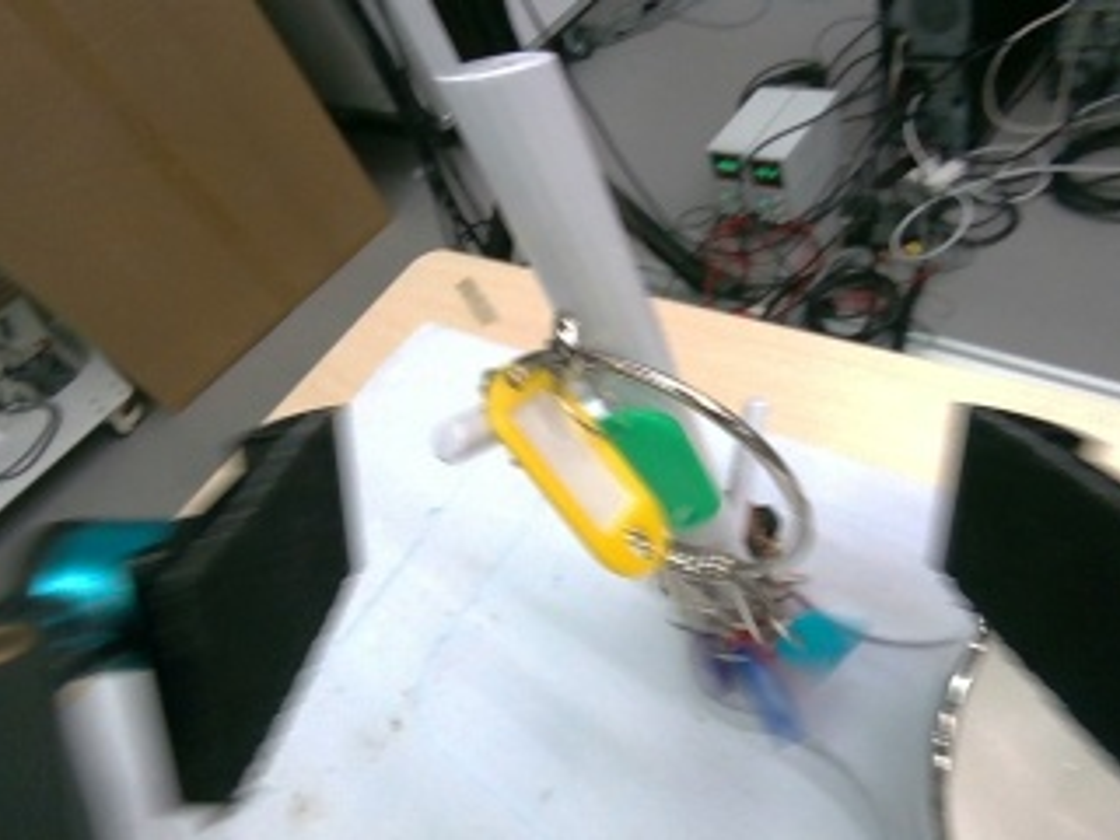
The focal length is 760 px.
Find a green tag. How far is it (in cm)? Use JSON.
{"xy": [666, 460], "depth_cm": 15.1}
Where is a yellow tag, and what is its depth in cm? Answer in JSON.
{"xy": [579, 463], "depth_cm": 14.4}
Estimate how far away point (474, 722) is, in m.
0.339
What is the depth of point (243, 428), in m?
1.606
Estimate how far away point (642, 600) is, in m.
0.346
